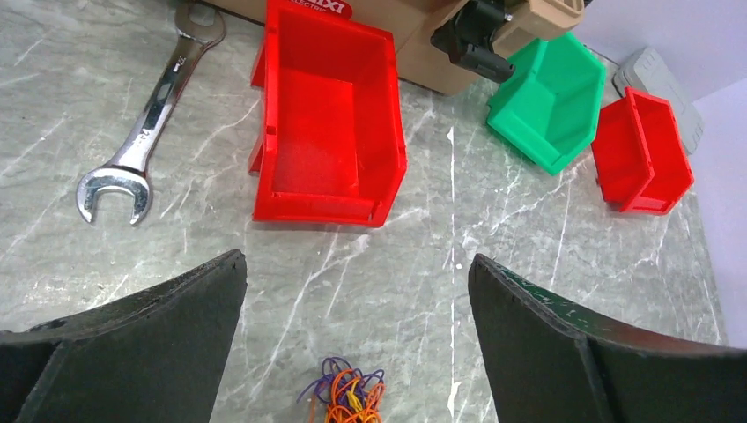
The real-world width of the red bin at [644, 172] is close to 137 mm.
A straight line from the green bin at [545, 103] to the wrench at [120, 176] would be 561 mm long.
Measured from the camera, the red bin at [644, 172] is 534 mm away.
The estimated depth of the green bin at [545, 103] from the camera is 579 mm.
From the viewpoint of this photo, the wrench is 294 mm away.
